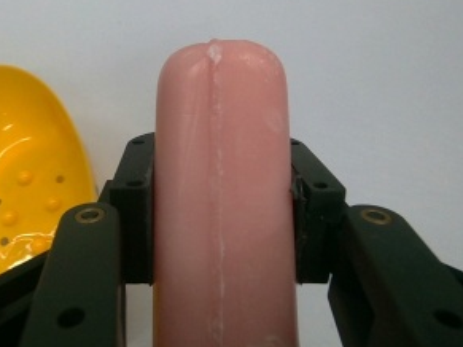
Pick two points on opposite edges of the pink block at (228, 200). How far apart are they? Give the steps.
Actual span ≈ 3.3 cm
Edges: (155, 200), (290, 200)
Span in pixels = 290 − 155 = 135 px
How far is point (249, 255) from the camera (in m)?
0.077
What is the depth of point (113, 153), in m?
0.208
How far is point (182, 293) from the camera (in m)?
0.078
